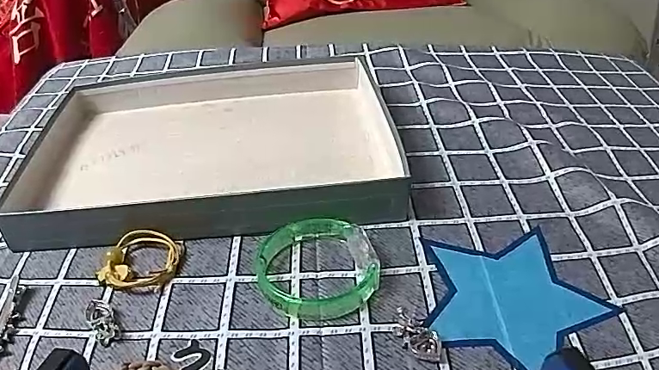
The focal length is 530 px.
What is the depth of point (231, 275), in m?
0.32
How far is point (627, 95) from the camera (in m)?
0.50
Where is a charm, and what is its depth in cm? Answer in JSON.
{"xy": [420, 340], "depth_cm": 27.1}
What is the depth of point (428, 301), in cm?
29.7
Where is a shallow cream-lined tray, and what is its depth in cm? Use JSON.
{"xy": [252, 146], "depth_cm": 43.3}
